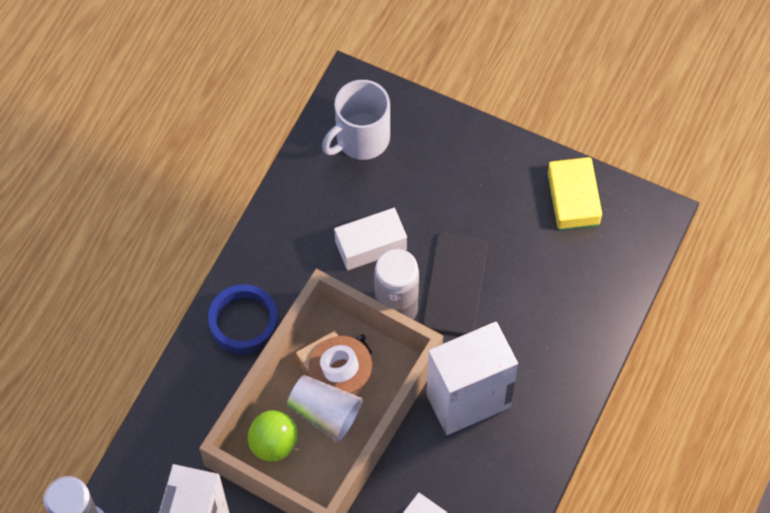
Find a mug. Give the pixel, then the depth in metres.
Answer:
[360, 121], 2.815 metres

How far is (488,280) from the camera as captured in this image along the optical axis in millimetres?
2711

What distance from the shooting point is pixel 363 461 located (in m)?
2.521

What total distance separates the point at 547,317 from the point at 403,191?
282 millimetres

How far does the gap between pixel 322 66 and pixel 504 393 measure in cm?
139.5

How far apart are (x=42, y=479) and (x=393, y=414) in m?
1.117

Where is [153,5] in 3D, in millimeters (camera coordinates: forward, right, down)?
(3871, -467, -508)

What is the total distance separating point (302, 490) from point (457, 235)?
1.422 feet

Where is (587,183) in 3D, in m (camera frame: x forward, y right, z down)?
(2.733, 0.289, -0.104)

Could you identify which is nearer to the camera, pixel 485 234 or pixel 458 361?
pixel 458 361

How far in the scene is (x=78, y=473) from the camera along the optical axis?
3.457 m

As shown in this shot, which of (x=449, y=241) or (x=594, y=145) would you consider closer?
(x=449, y=241)

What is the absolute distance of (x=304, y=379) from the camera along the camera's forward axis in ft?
8.433

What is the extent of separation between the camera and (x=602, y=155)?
12.212 ft

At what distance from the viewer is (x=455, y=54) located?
3819mm

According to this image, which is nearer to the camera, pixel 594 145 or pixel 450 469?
pixel 450 469

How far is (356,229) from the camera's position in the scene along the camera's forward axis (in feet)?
8.849

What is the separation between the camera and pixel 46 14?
386.2cm
